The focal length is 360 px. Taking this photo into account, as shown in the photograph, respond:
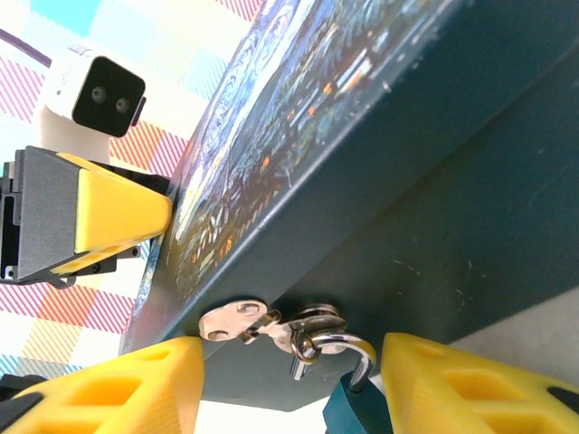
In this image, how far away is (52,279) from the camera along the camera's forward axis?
0.166m

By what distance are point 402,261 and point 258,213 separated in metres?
0.035

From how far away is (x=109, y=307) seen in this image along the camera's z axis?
28.71 inches

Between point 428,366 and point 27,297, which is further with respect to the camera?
point 27,297

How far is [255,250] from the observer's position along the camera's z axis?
6.8 cm

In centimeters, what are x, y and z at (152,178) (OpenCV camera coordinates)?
(-9.6, -2.9, 25.5)

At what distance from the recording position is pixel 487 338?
97mm

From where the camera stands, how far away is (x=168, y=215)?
0.161m

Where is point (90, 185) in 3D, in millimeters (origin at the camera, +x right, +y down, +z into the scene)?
(-80, -13, 144)

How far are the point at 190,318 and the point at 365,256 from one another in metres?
0.045

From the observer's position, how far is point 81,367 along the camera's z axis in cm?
73.5

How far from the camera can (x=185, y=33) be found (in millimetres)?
665

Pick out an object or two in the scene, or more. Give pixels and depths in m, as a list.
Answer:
- metal hasp [231, 320]: 0.085 m

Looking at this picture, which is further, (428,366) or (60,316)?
(60,316)

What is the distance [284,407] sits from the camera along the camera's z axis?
0.508ft

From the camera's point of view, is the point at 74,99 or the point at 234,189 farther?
the point at 74,99

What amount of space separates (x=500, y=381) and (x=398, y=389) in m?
0.021
